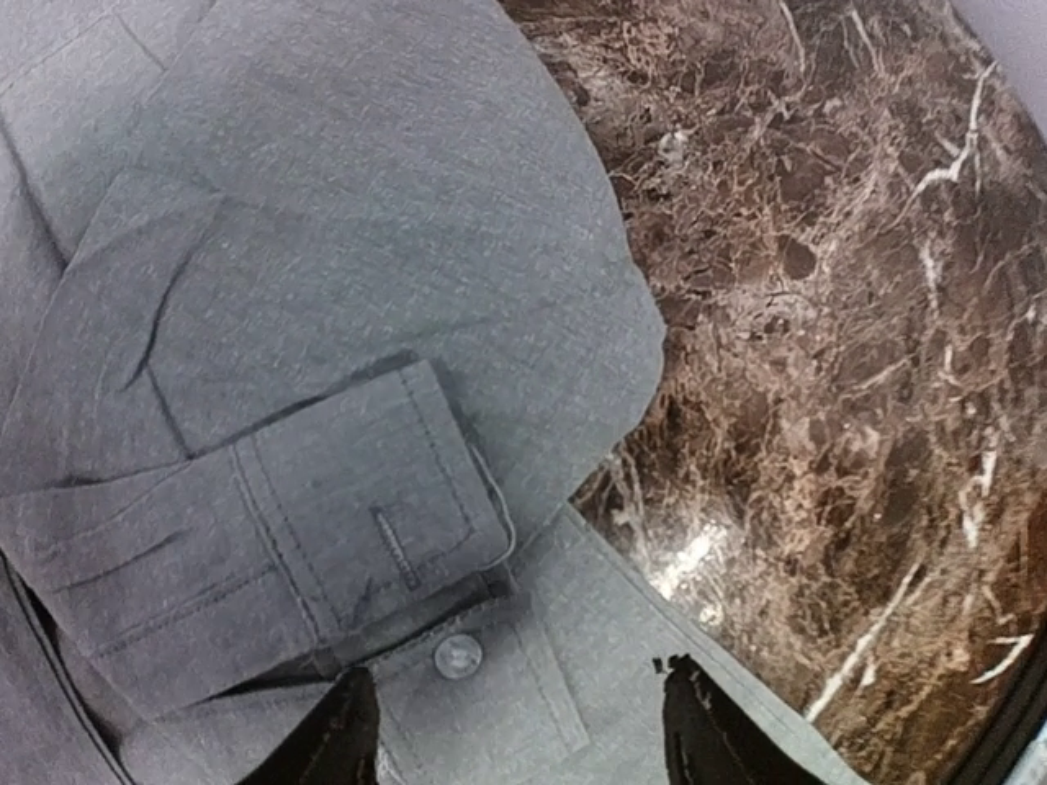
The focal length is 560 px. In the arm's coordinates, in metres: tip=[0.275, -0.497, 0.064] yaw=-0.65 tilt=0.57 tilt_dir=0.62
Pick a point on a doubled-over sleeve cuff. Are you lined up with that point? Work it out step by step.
Doubled-over sleeve cuff: pixel (198, 573)
Where the gripper would land: (492, 632)
Gap right in the image ≈ -0.071 m
Gap up in the image ≈ 0.017 m
Image right, in the arm's axes = (cos(yaw), sin(yaw)) = (cos(-0.65), sin(-0.65)) = (0.796, -0.605)
Image up, in the arm's axes = (-sin(yaw), cos(yaw)) = (0.605, 0.796)
Move = gap right · image right + gap up · image up = -0.071 · (0.796, -0.605) + 0.017 · (0.605, 0.796) = (-0.046, 0.056) m
Target = tip + move = (0.275, -0.497) + (-0.046, 0.056) = (0.229, -0.441) m
Length of the move = √((-0.046)² + 0.056²) = 0.072 m
Lined up (within 0.02 m)? 0.072 ≥ 0.02, so no
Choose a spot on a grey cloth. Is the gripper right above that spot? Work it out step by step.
Grey cloth: pixel (332, 326)
Where the gripper would land: (492, 632)
Gap right in the image ≈ -0.038 m
Gap up in the image ≈ 0.074 m
Image right, in the arm's axes = (cos(yaw), sin(yaw)) = (cos(-0.65), sin(-0.65)) = (0.796, -0.605)
Image up, in the arm's axes = (-sin(yaw), cos(yaw)) = (0.605, 0.796)
Move = gap right · image right + gap up · image up = -0.038 · (0.796, -0.605) + 0.074 · (0.605, 0.796) = (0.015, 0.082) m
Target = tip + move = (0.275, -0.497) + (0.015, 0.082) = (0.290, -0.415) m
Length of the move = √(0.015² + 0.082²) = 0.083 m
Lined up (within 0.02 m)? 0.083 ≥ 0.02, so no
